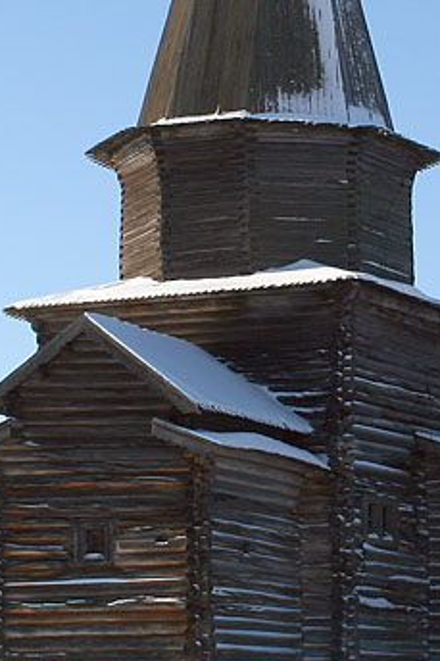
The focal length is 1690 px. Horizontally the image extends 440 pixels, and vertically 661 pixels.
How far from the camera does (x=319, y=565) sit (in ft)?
81.4

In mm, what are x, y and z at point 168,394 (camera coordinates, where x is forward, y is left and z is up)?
(21921, 664, -822)

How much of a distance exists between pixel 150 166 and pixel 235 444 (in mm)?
6845

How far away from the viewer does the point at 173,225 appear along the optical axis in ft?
87.8

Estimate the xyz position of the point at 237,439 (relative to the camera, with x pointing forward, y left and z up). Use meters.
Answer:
(22.25, -0.23, -1.41)

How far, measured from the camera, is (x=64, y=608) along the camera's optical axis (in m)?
22.7

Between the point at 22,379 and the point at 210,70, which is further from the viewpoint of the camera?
the point at 210,70

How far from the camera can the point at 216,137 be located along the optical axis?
26.5m

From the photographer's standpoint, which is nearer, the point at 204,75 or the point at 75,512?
the point at 75,512

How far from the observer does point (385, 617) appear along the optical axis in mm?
25559

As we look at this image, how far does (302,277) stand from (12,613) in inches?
247

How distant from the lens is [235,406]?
2284cm

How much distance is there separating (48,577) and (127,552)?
1.20m

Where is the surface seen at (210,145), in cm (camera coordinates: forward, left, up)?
(2659, 16, 292)

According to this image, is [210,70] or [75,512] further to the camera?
[210,70]

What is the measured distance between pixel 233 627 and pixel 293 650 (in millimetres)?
1685

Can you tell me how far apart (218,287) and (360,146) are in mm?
3335

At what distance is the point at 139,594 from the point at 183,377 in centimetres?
286

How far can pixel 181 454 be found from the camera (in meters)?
22.2

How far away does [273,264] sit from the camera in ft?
85.5

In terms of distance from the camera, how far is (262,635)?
23.1 meters
